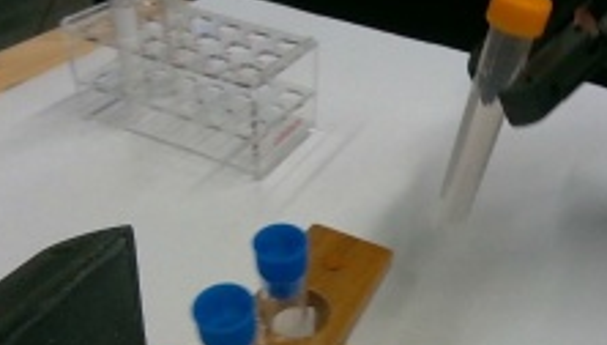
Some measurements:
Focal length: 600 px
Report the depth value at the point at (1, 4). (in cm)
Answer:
229.7 cm
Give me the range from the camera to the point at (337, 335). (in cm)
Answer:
19.2 cm
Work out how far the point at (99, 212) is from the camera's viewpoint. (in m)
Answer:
0.379 m
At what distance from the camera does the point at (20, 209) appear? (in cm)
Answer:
38.0 cm
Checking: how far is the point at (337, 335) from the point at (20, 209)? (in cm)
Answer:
26.4 cm
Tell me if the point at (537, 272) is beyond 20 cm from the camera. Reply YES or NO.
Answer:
YES
